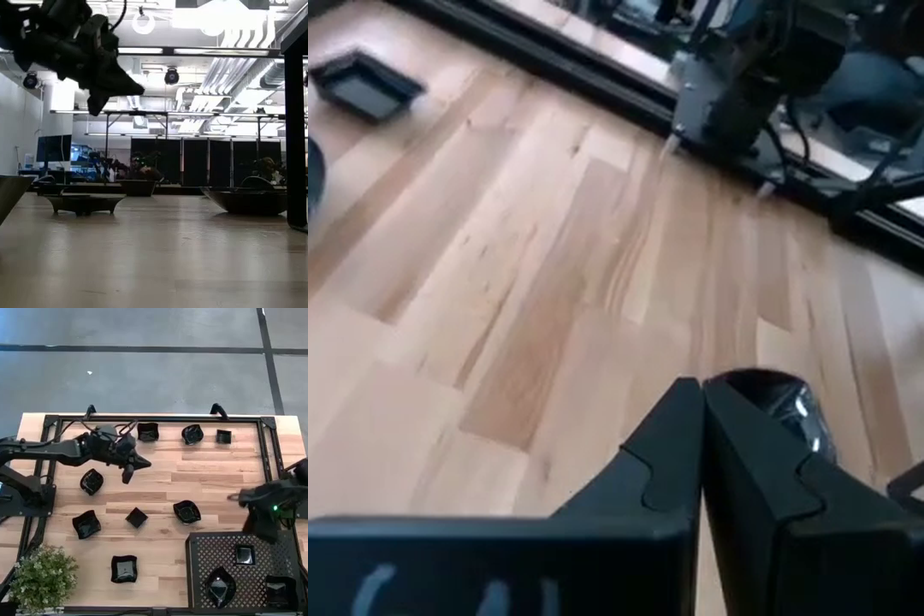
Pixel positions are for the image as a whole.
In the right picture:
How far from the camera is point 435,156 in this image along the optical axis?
0.408m

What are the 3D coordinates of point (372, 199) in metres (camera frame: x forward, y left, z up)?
(0.359, 0.152, 0.068)

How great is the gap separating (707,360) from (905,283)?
1.016ft

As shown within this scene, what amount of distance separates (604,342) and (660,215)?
6.23 inches

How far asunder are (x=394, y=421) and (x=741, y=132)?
42.2 cm

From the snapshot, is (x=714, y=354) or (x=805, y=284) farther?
(x=805, y=284)

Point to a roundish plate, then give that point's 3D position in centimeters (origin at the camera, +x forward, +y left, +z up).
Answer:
[781, 402], at (35.4, -10.8, -6.2)

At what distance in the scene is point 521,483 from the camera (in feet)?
0.902

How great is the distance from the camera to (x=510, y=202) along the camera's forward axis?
0.407 meters

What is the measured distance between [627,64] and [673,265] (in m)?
0.299

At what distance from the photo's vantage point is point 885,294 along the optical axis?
1.729ft

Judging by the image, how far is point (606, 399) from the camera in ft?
1.068

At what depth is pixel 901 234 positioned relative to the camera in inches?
22.77

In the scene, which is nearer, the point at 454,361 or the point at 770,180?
the point at 454,361

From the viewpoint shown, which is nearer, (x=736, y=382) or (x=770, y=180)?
(x=736, y=382)

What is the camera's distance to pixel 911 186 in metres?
0.541

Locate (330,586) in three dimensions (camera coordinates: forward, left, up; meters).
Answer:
(0.036, 0.018, -0.018)

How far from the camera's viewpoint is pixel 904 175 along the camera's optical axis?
549 millimetres
